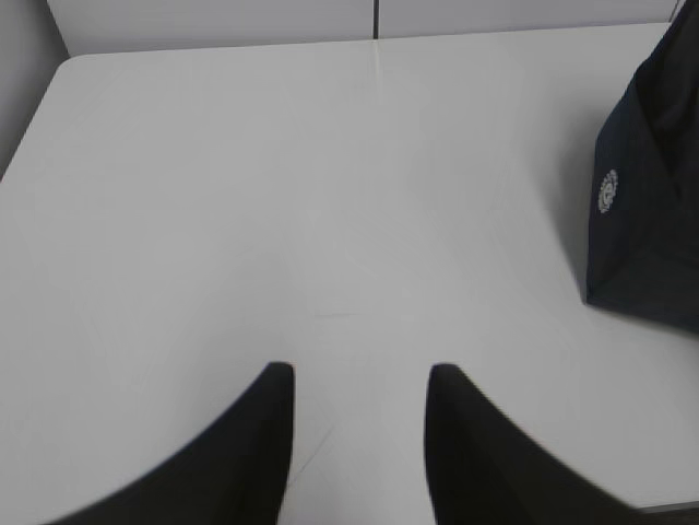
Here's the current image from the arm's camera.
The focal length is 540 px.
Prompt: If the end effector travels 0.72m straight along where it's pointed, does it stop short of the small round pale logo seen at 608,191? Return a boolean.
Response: False

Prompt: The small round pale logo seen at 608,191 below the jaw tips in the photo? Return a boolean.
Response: False

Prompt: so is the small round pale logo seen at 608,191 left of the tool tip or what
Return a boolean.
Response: False

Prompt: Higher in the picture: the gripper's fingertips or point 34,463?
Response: The gripper's fingertips

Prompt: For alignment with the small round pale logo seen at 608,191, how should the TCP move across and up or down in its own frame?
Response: 0.195m right; 0.036m down

